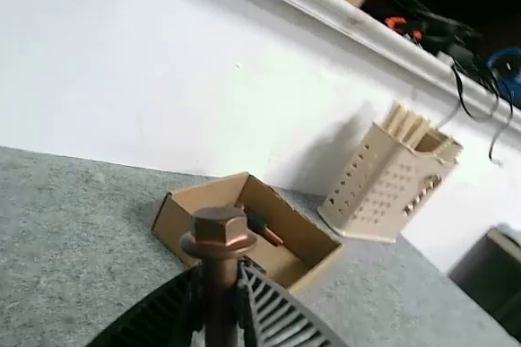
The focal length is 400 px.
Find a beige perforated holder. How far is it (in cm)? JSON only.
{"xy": [390, 177], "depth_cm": 60.2}
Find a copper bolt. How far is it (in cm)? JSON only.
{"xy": [219, 237], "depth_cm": 11.9}
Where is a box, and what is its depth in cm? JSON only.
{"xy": [292, 264], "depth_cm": 49.9}
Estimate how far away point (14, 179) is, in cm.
38.7
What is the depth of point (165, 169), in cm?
53.6
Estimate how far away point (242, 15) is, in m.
0.454
